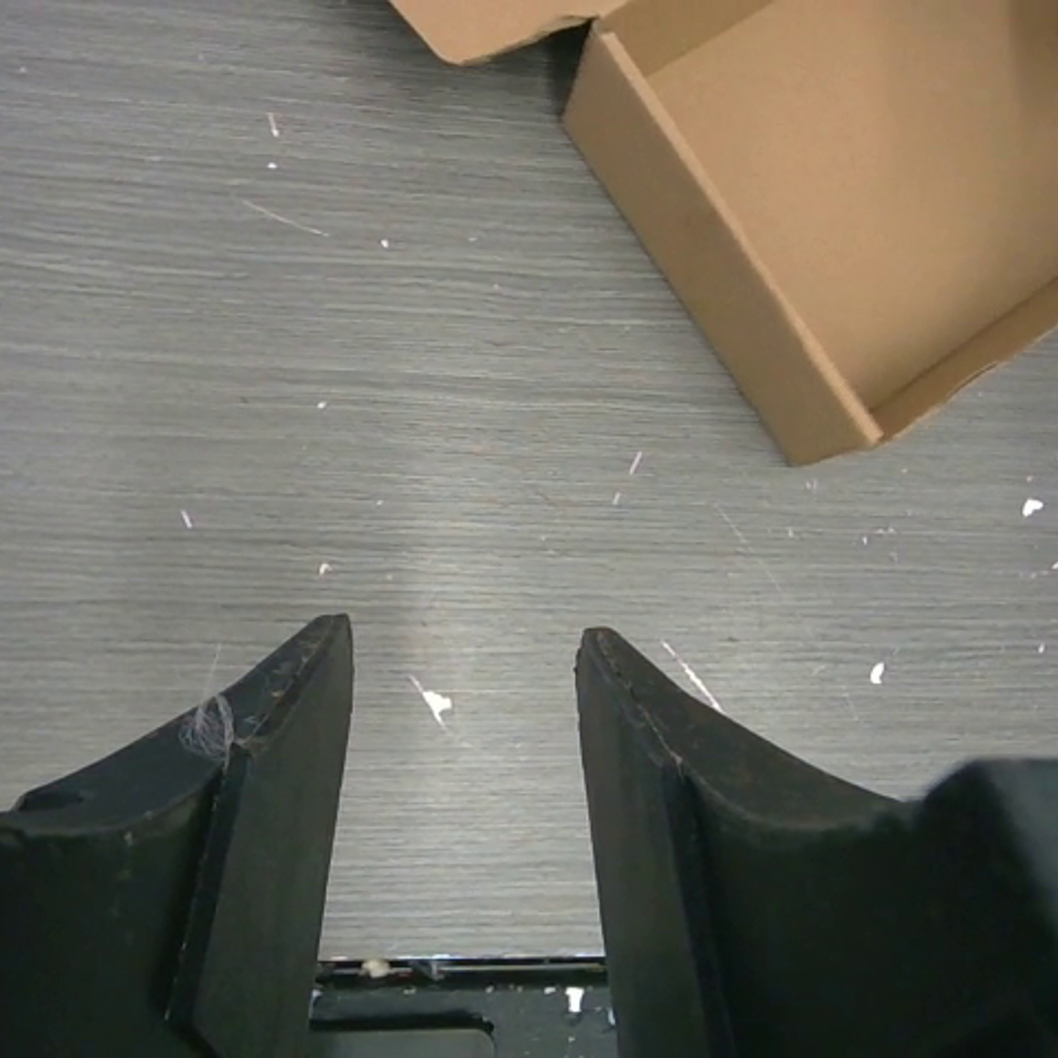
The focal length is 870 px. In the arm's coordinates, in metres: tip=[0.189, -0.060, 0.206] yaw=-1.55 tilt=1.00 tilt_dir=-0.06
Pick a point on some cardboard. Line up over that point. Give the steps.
Cardboard: pixel (876, 192)
Spot straight below the gripper: (396, 627)
Offset right in the image ≈ 0.212 m
Offset up in the image ≈ 0.197 m
Image right, in the arm's axes = (cos(yaw), sin(yaw)) = (cos(-1.55), sin(-1.55)) = (0.021, -1.000)
Image up, in the arm's axes = (-sin(yaw), cos(yaw)) = (1.000, 0.021)
Move = offset right × image right + offset up × image up = 0.212 × (0.021, -1.000) + 0.197 × (1.000, 0.021) = (0.201, -0.208) m
New position = tip + move = (0.189, -0.060) + (0.201, -0.208) = (0.390, -0.268) m
Distance to move = √(0.201² + (-0.208)²) = 0.289 m
Lined up already (within 0.02 m)? 0.289 ≥ 0.02, so no
